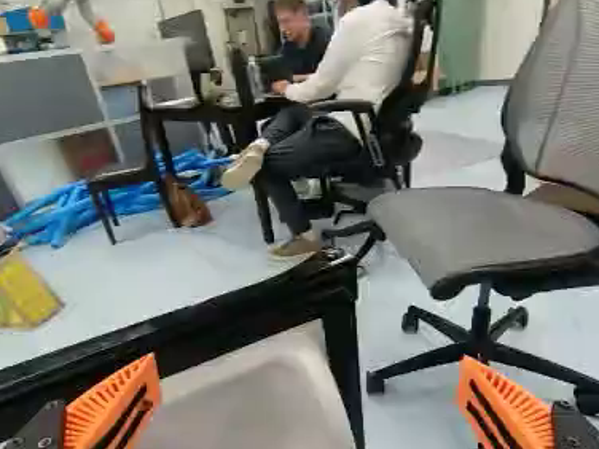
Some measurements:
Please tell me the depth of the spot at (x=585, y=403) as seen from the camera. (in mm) Somewhere near 952 mm.
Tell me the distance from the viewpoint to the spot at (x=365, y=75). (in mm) Approximately 1638 mm.
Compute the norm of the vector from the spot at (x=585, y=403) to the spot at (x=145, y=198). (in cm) Close to 306.9 cm.
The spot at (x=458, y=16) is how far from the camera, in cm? Estimated at 689.6 cm.
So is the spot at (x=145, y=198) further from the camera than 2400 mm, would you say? yes
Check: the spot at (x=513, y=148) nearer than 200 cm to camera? yes
